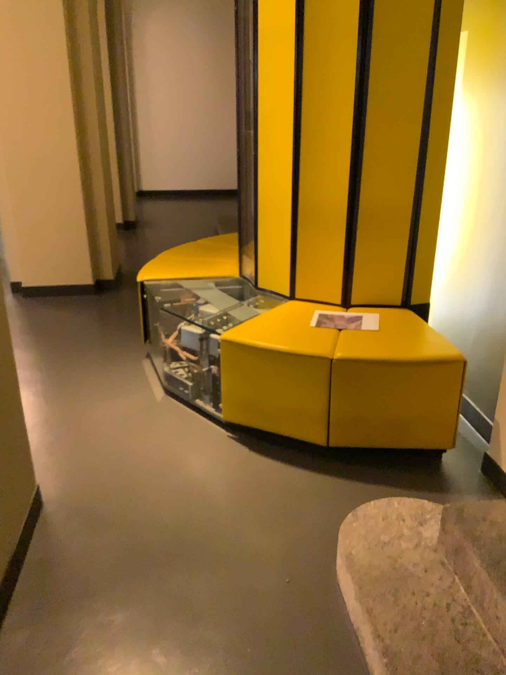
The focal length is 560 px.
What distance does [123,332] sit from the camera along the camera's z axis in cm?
380

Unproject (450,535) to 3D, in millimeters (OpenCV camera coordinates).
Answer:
(560, 578, 1589)

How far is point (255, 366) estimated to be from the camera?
2.41m

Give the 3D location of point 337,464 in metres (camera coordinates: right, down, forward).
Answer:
(0.36, 0.57, 2.39)

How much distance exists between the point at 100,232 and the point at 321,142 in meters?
2.51

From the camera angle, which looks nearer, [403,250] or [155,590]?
[155,590]

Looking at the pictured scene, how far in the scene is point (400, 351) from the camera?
2.25 meters

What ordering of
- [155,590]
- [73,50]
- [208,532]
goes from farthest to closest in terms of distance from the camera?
[73,50] → [208,532] → [155,590]

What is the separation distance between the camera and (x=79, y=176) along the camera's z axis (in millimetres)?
4270

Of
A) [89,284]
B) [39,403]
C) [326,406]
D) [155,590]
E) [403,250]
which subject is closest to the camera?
[155,590]

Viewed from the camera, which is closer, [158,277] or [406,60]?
[406,60]

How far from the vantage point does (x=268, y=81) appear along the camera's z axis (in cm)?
264

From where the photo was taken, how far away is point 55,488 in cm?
222

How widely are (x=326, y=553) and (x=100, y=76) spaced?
3.77 m

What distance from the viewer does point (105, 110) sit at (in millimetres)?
4340

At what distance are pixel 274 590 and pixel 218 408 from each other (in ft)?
3.31

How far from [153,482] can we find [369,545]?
3.05ft

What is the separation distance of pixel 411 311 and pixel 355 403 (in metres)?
0.69

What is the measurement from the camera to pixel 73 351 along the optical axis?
3.49 meters

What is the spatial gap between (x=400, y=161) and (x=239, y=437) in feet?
4.72

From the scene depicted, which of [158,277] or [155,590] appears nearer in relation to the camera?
[155,590]

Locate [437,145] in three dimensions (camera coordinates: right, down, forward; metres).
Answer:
(0.81, -0.81, 2.47)

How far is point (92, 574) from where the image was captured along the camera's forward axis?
1807mm
